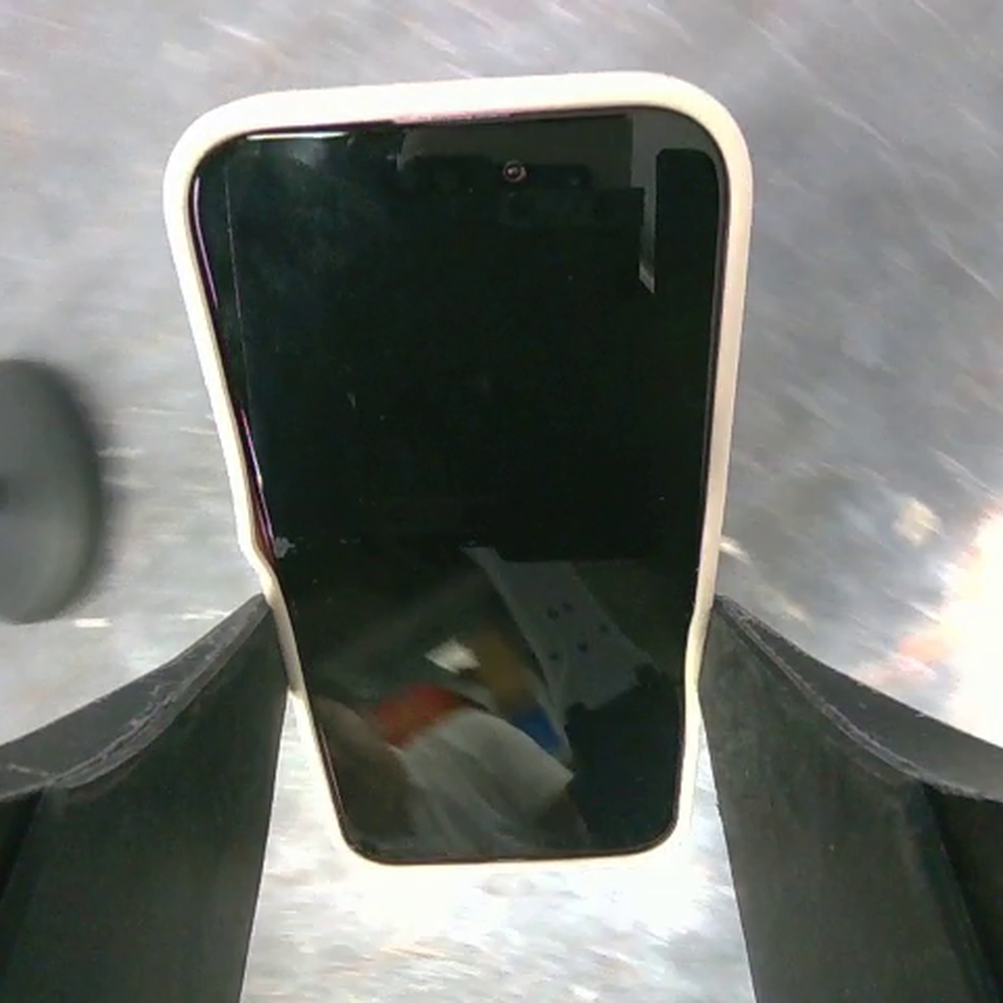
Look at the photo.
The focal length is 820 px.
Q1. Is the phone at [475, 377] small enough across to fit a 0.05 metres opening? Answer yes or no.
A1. no

